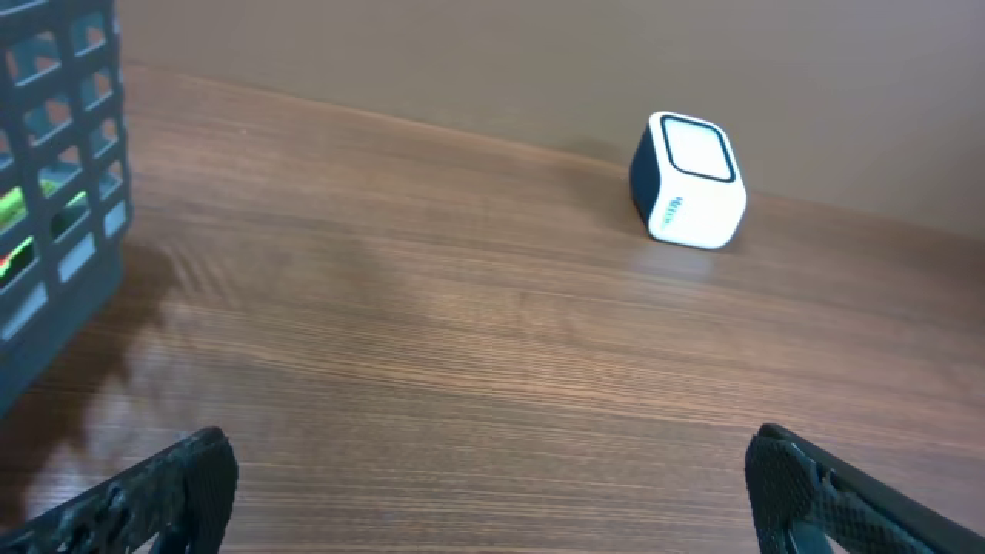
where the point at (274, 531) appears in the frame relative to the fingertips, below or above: Below.
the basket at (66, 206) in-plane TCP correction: Left 7.6 in and up 0.1 in.
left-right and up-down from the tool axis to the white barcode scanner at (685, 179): Right 6.9 in and down 1.9 in.
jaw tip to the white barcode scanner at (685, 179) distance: 16.7 in.
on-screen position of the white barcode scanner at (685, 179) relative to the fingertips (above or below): Above.
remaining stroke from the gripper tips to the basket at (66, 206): 5.7 in.
